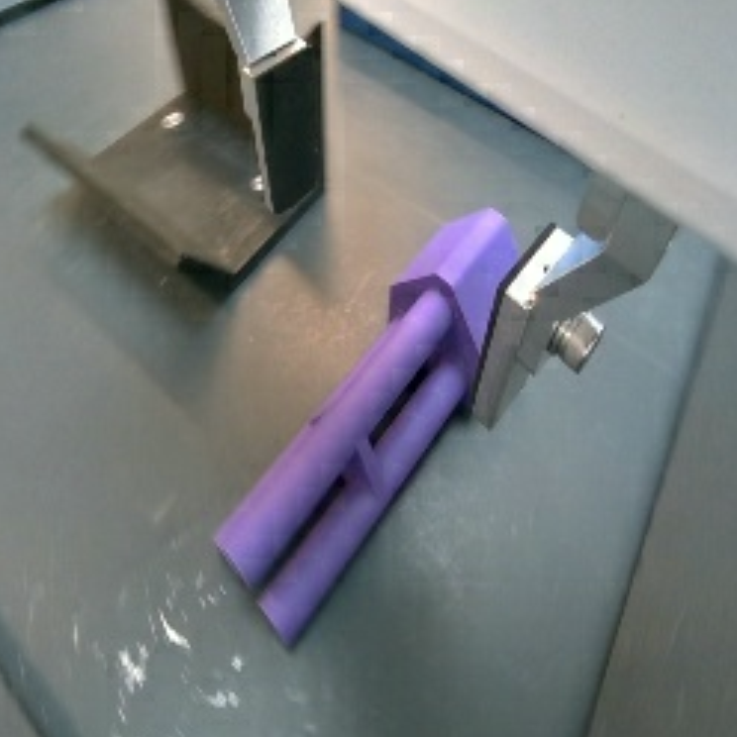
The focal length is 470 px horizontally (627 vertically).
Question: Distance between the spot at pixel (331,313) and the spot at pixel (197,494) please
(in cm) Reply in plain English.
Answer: The distance from the spot at pixel (331,313) to the spot at pixel (197,494) is 9.3 centimetres.

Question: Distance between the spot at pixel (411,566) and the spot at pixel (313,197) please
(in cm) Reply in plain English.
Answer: The distance from the spot at pixel (411,566) to the spot at pixel (313,197) is 16.9 centimetres.

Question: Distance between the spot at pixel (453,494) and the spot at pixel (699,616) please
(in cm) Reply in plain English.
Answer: The distance from the spot at pixel (453,494) to the spot at pixel (699,616) is 8.8 centimetres.

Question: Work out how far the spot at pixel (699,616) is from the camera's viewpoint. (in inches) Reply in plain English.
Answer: Seen from the camera, the spot at pixel (699,616) lies at a depth of 6.0 inches.

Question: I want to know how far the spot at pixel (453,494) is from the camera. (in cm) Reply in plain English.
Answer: The spot at pixel (453,494) is at a depth of 19.6 centimetres.

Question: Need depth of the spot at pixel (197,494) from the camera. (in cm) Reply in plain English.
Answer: From where the picture was taken, the spot at pixel (197,494) is about 19.0 centimetres away.

